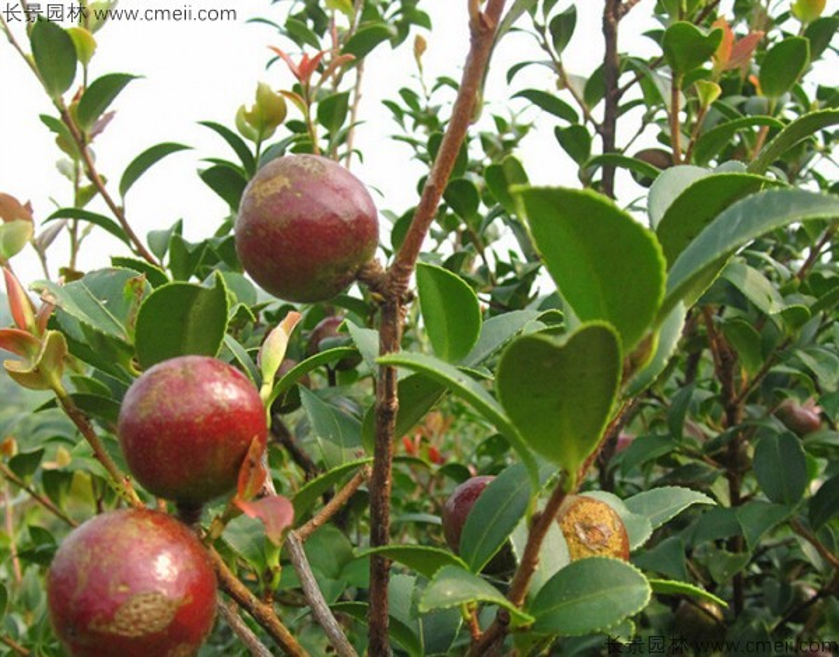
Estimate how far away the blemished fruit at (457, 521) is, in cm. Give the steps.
Endpoints: (481, 475), (502, 578)
Real size: about 3.7 cm
Size in pixels = sqrt((502 - 481)^2 + (578 - 475)^2) = 105 px
Focal length: about 860 px
Distance = focal length * real size / size in pixels = 860 * 3.7 / 105 = 30.3 cm
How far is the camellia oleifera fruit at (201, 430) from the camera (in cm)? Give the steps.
Endpoints: (118, 430), (267, 430)
Real size: about 3.6 cm
Size in pixels = 267 - 118 = 149 px
Distance = focal length * real size / size in pixels = 860 * 3.6 / 149 = 20.8 cm
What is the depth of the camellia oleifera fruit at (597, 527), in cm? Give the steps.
Endpoints: (559, 526), (625, 527)
Real size: about 1.9 cm
Size in pixels = sqrt((625 - 559)^2 + (527 - 526)^2) = 66 px
Distance = focal length * real size / size in pixels = 860 * 1.9 / 66 = 24.8 cm
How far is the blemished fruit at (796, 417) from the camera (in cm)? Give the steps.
Endpoints: (774, 414), (822, 414)
Real size: about 3.1 cm
Size in pixels = 822 - 774 = 48 px
Distance = focal length * real size / size in pixels = 860 * 3.1 / 48 = 55.5 cm
